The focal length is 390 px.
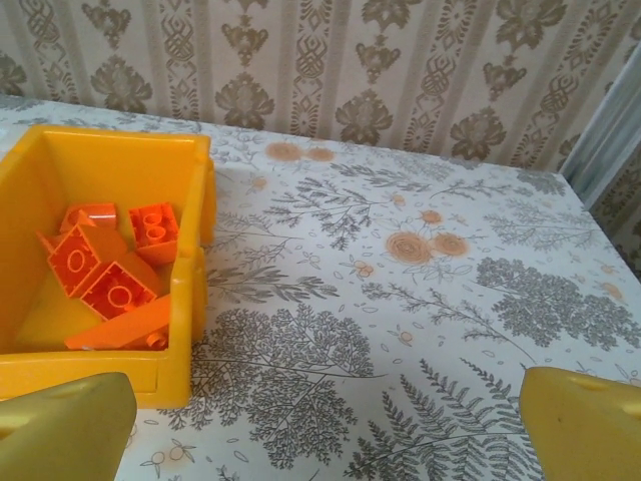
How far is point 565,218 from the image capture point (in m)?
0.409

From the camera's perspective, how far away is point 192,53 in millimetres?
421

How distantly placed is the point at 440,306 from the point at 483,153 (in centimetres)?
27.5

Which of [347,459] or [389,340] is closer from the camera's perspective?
[347,459]

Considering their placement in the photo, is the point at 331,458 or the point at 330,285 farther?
the point at 330,285

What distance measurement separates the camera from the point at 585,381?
0.081 metres

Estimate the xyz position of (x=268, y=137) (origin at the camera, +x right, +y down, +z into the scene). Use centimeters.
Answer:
(-6.3, -11.8, 45.1)

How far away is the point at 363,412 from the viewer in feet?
0.757

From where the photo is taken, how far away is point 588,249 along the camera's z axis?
1.233 feet

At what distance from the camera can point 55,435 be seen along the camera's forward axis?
68 millimetres

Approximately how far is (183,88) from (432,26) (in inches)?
11.01

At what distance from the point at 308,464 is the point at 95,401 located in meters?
0.158

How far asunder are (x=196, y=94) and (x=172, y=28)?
0.070 metres

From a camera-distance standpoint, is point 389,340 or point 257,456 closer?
point 257,456

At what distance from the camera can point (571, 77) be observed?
427 millimetres

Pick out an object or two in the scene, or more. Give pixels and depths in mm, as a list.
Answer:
- orange bin (196, 291): 206 mm

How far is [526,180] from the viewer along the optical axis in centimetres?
45.7

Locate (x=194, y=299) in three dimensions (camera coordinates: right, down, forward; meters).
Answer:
(-0.068, 0.031, 0.207)
